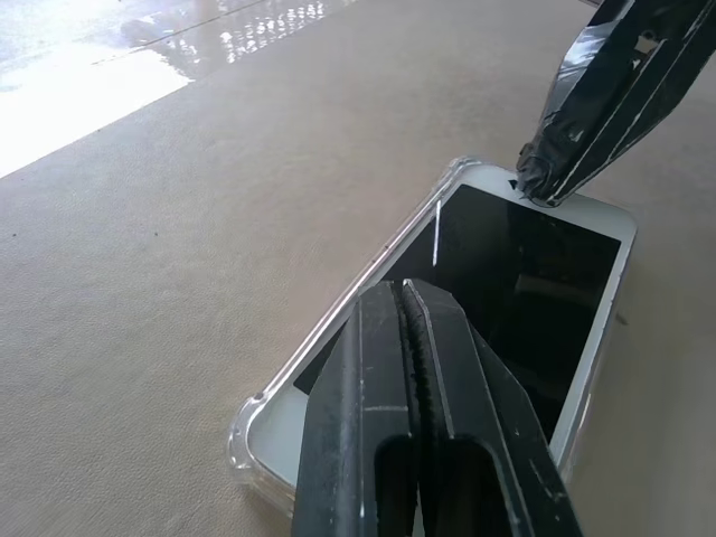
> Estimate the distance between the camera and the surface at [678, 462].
The depth of the surface at [678, 462] is 10.1 cm.
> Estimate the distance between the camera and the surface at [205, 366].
The depth of the surface at [205, 366] is 10.3 cm.
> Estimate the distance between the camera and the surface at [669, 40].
The depth of the surface at [669, 40] is 11.5 cm.
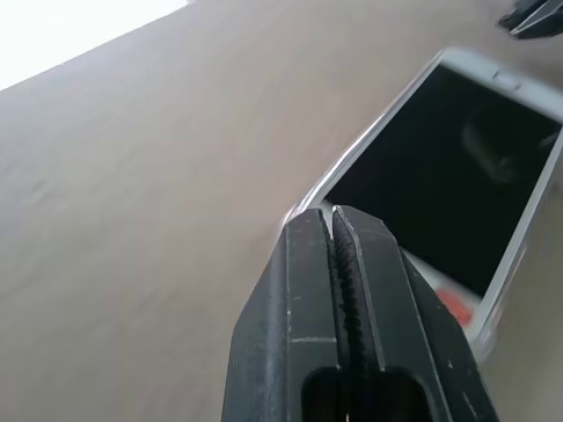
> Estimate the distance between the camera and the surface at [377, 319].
The depth of the surface at [377, 319] is 6.2 cm.
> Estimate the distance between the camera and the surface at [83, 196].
The depth of the surface at [83, 196] is 13.8 cm.
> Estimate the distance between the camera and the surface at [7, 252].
The depth of the surface at [7, 252] is 12.2 cm.
